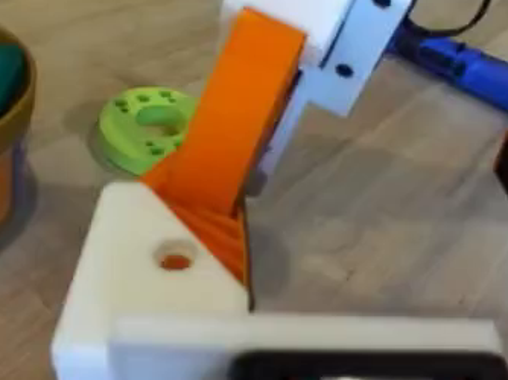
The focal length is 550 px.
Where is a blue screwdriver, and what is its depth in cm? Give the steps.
Location: (495, 79)
Edge pixels: (478, 97), (497, 59)
Apparent size = √((497 − 478)² + (97 − 59)²) = 42 px
Actual size ≈ 4.3 cm
Depth = focal length × actual size / apparent size = 550 × 4.3 / 42 = 56.3 cm
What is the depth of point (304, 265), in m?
0.371
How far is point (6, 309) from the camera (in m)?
0.301
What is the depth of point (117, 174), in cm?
39.8
